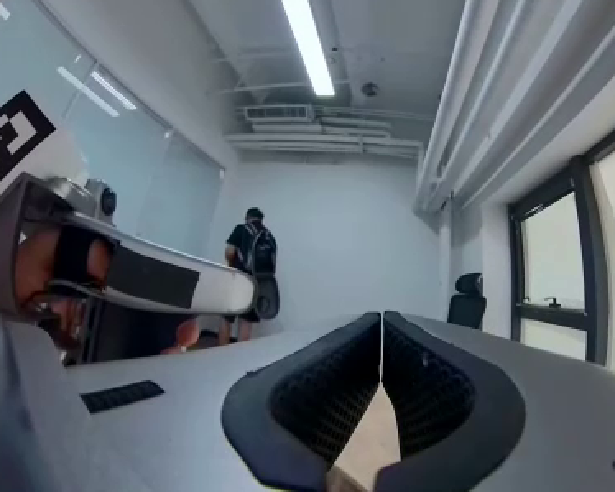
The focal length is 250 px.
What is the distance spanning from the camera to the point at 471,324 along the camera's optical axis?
155.2 cm

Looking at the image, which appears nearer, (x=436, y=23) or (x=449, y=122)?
(x=449, y=122)

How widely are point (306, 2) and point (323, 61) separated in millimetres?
562

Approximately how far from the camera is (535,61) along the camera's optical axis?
56.8 centimetres

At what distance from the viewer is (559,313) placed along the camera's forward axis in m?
1.000

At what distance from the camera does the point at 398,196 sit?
3.004m

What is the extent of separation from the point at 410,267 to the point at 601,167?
2.307 metres

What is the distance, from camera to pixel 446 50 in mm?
1632

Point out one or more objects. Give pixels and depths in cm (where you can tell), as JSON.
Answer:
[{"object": "strip light", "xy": [306, 37], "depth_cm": 156.4}, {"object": "office chair", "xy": [467, 303], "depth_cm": 167.1}, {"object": "person", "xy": [257, 257]}, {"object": "dark-framed window", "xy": [559, 270]}]

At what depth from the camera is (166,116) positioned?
2.470 meters

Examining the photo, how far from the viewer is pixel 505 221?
163.1 centimetres

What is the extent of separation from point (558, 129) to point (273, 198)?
3270 mm

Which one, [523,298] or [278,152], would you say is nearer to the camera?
[523,298]

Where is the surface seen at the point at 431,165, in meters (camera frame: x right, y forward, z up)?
(0.923, 1.640, 0.595)

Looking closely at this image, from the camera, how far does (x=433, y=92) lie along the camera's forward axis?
221.5 centimetres

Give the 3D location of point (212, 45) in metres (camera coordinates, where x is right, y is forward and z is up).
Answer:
(-1.369, 2.576, 2.413)

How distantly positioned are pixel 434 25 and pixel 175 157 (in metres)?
3.112

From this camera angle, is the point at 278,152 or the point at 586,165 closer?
the point at 586,165
